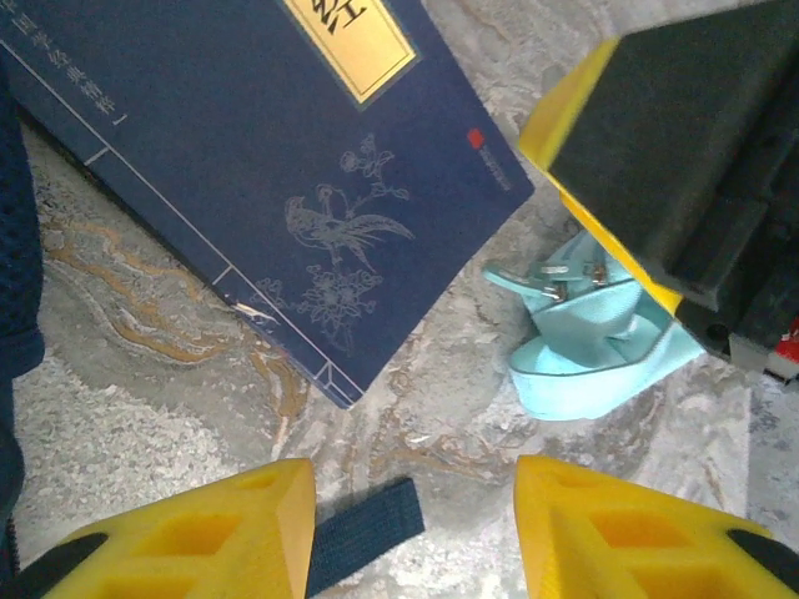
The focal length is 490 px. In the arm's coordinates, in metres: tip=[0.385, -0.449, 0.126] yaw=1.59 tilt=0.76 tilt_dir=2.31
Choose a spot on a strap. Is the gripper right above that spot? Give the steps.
Strap: at (351, 539)
Spot straight below the gripper: (248, 405)
Offset right in the picture ≈ 0.040 m
Offset up in the picture ≈ -0.058 m
Picture right, in the arm's axes = (cos(yaw), sin(yaw)) = (cos(1.59), sin(1.59)) = (-0.019, 1.000)
Picture up, in the arm's axes = (-sin(yaw), cos(yaw)) = (-1.000, -0.019)
Move = offset right · picture right + offset up · picture up = 0.040 · (-0.019, 1.000) + (-0.058) · (-1.000, -0.019) = (0.057, 0.041) m
Goal = tip + move = (0.385, -0.449) + (0.057, 0.041) = (0.442, -0.408) m
Distance to move = √(0.057² + 0.041²) = 0.070 m
Lined up (within 0.02 m)? 0.070 ≥ 0.02, so no
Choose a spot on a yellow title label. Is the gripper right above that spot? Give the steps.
Yellow title label: at (356, 34)
Spot straight below the gripper: (248, 405)
Offset right in the picture ≈ 0.031 m
Offset up in the picture ≈ 0.135 m
Picture right, in the arm's axes = (cos(yaw), sin(yaw)) = (cos(1.59), sin(1.59)) = (-0.019, 1.000)
Picture up, in the arm's axes = (-sin(yaw), cos(yaw)) = (-1.000, -0.019)
Move = offset right · picture right + offset up · picture up = 0.031 · (-0.019, 1.000) + 0.135 · (-1.000, -0.019) = (-0.136, 0.028) m
Goal = tip + move = (0.385, -0.449) + (-0.136, 0.028) = (0.249, -0.421) m
Distance to move = √((-0.136)² + 0.028²) = 0.139 m
Lined up (within 0.02 m)? 0.139 ≥ 0.02, so no
